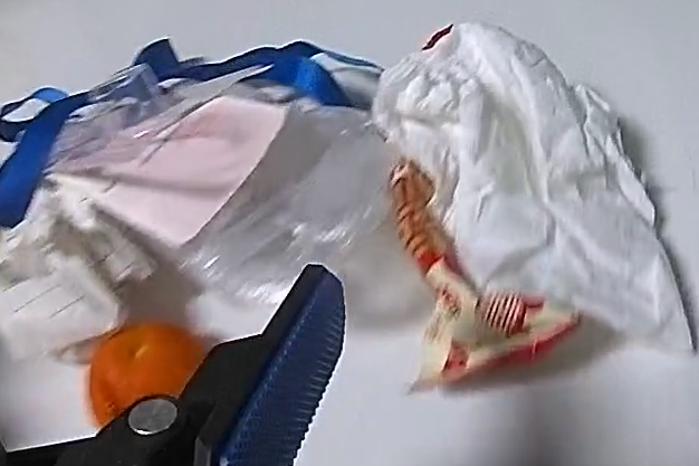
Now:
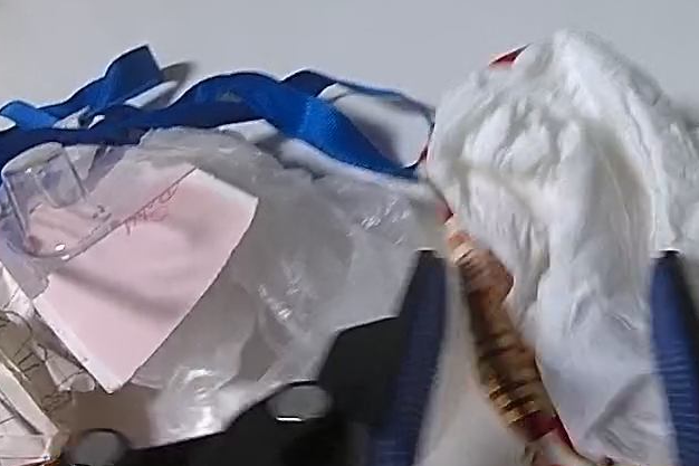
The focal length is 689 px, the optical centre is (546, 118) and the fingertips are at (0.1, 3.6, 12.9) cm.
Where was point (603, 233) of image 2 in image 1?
[495, 150]
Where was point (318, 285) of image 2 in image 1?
[327, 175]
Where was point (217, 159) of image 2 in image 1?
[241, 94]
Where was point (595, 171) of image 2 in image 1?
[485, 108]
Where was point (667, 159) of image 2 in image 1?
[539, 101]
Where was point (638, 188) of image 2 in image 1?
[518, 121]
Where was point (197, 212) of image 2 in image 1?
[235, 125]
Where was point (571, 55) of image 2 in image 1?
[473, 38]
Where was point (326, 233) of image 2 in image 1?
[331, 142]
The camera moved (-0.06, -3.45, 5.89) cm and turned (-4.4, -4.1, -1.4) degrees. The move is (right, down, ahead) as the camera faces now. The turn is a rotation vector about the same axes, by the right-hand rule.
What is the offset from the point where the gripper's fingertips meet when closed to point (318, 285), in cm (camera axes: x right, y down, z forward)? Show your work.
Match in image 1: (327, 175)
Lens distortion: large, but it mostly cancels out here
With the camera's turn undone = (327, 175) rotated by (4.4, 4.1, 1.4) degrees = (380, 117)
Parallax in y = 117 - 285 = -168 px
Pixels from centre = 117 - 118 = -1 px
Depth = (focal length × move down - pixels from centre × move ahead) / parallax = (689 × (-3.45) - (-1) × 5.89) / (-168) = (-2377.05 - (-5.89)) / (-168) = -2371.16 / (-168) = 14.1 cm
Right of the camera ≈ -5.0 cm
Down from the camera ≈ 3.6 cm
Offset = (right, down, depth) - fingertips = (-5.0, 3.6, 14.1) - (0.1, 3.6, 12.9) = (-5.1, 0.0, 1.2) cm
Would the fingertips close on that exact spot? no
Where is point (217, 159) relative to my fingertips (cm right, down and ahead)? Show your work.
Match in image 1: (241, 94)
Lens distortion: large, but it mostly cancels out here
With the camera's turn undone = (241, 94) rotated by (4.4, 4.1, 1.4) degrees = (298, 35)
Parallax in y = 35 - 159 = -124 px
Pixels from centre = 35 - 118 = -83 px
Depth = (focal length × move down - pixels from centre × move ahead) / parallax = (689 × (-3.45) - (-83) × 5.89) / (-124) = (-2377.05 - (-488.87)) / (-124) = -1888.18 / (-124) = 15.2 cm
Right of the camera ≈ -7.9 cm
Down from the camera ≈ 1.0 cm
Offset = (right, down, depth) - fingertips = (-7.9, 1.0, 15.2) - (0.1, 3.6, 12.9) = (-8.0, -2.6, 2.3) cm
Would the fingertips close on that exact spot? no
